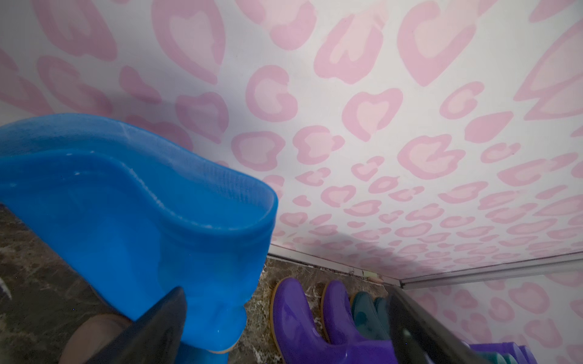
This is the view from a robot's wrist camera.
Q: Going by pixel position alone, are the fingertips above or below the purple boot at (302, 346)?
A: above
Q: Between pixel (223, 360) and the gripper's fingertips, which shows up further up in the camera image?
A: the gripper's fingertips
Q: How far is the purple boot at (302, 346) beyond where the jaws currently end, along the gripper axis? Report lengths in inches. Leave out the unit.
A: 5.6
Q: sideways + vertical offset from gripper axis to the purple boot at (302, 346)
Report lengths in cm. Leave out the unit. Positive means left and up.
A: [-3.3, -33.2]
